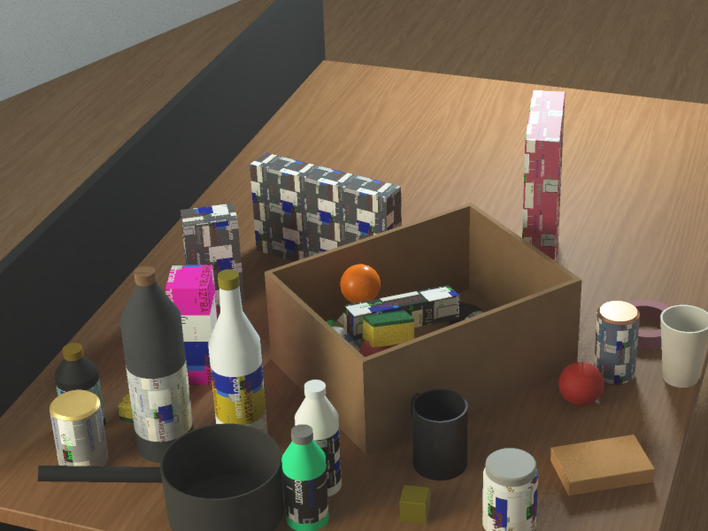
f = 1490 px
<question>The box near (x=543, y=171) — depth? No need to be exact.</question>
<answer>8 feet.</answer>
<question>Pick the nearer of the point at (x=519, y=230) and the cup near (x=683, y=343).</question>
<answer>The cup near (x=683, y=343).</answer>
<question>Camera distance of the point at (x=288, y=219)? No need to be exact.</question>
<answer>9 feet.</answer>
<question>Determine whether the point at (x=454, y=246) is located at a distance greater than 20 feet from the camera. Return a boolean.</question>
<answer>False</answer>
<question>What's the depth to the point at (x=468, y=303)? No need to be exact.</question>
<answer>8 feet.</answer>
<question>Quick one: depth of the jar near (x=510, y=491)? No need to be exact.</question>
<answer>7 feet.</answer>
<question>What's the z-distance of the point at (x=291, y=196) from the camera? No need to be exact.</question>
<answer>9 feet.</answer>
